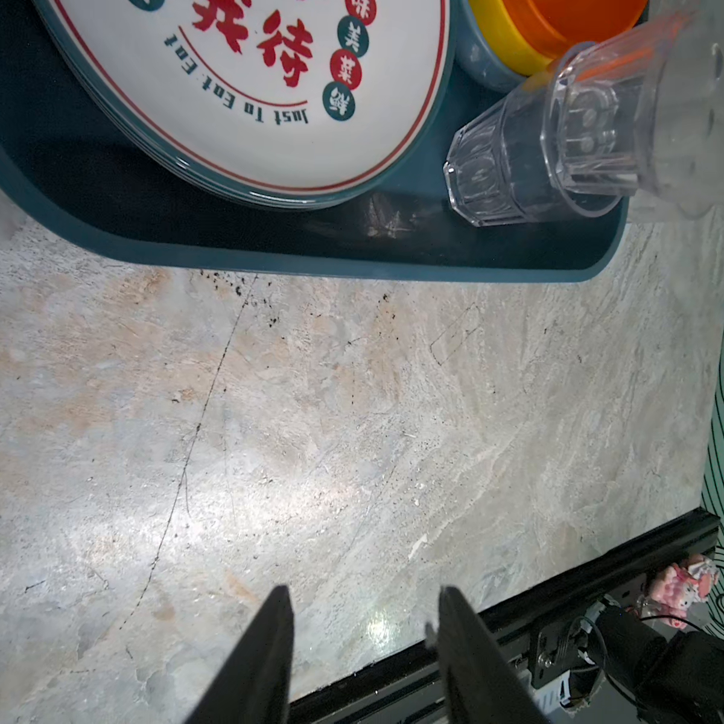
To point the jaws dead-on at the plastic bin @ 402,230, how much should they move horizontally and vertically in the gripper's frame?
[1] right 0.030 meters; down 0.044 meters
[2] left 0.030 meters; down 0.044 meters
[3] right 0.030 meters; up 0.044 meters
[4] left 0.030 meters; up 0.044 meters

[3] right 0.030 meters; up 0.044 meters

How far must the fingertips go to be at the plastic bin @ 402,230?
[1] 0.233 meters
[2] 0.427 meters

[1] 0.233 meters

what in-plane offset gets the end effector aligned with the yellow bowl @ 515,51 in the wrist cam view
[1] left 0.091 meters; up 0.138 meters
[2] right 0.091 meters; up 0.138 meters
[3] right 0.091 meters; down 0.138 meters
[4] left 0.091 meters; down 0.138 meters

[2] right 0.091 meters; up 0.138 meters

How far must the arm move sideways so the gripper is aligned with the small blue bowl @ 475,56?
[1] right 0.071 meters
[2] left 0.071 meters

[1] right 0.071 meters

